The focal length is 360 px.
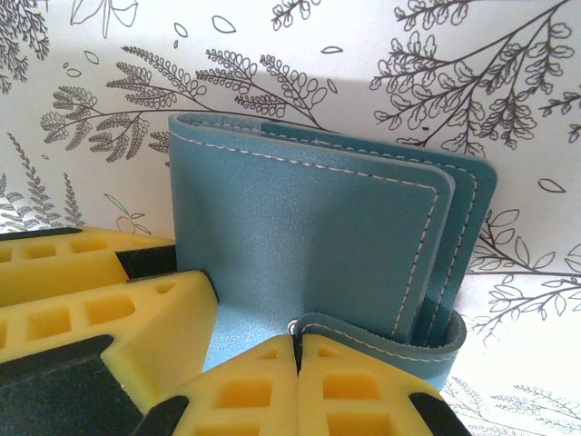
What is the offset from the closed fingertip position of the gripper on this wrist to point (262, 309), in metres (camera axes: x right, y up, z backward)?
(-0.010, 0.010, -0.004)

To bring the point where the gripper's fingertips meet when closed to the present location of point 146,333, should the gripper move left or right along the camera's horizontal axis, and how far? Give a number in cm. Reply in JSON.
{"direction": "left", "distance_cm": 3.3}

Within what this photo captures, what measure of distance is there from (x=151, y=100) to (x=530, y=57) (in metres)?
0.098

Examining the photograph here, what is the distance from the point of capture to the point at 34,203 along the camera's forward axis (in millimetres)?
148

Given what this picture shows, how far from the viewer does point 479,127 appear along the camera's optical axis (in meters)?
0.079

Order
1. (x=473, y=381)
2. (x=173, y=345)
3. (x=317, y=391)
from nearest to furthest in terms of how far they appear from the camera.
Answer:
(x=317, y=391), (x=173, y=345), (x=473, y=381)

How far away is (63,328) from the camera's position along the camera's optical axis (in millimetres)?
81

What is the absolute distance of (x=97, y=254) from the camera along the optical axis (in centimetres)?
10.2

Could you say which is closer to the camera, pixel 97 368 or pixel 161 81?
pixel 97 368

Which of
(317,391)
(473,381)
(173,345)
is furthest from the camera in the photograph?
(473,381)

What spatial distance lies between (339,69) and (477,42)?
0.097 feet

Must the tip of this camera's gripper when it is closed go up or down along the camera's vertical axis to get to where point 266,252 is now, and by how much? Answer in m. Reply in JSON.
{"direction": "up", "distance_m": 0.027}

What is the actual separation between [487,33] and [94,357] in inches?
3.98

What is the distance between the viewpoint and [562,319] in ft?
0.292

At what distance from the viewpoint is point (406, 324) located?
3.18 inches

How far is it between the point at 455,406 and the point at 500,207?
0.069m

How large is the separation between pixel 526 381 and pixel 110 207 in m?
0.148

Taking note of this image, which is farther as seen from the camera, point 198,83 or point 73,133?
point 73,133

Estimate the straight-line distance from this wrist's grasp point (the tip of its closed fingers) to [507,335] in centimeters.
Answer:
5.8

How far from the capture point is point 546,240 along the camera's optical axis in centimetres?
8.3

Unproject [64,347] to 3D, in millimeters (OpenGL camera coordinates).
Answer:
(-45, -26, -69)

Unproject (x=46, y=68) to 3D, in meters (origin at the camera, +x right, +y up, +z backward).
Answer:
(-0.082, 0.050, -0.116)

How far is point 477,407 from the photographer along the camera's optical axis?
0.109 metres

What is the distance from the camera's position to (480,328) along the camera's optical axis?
0.098 m

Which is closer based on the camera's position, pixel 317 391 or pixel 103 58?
pixel 317 391

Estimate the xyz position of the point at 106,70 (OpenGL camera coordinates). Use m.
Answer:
(-0.057, 0.045, -0.108)

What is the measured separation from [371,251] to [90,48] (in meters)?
0.103
